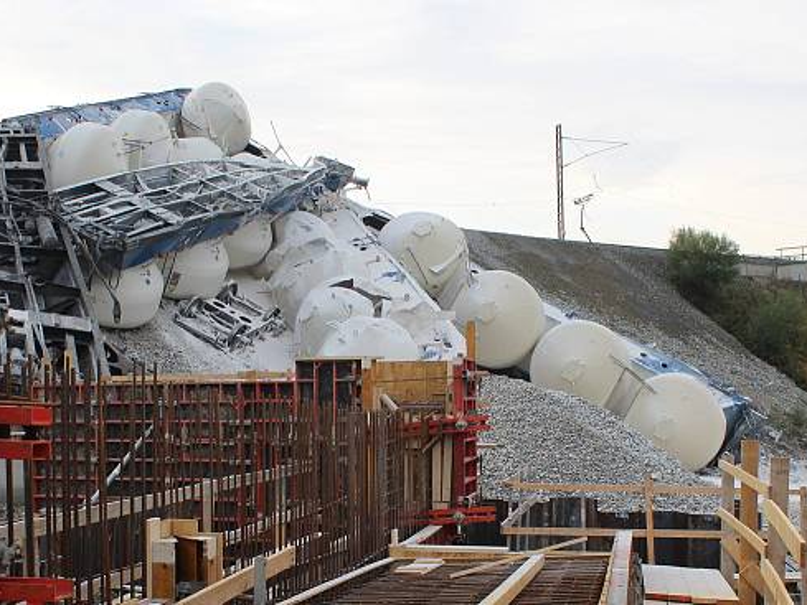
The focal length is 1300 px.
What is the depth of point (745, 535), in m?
7.28
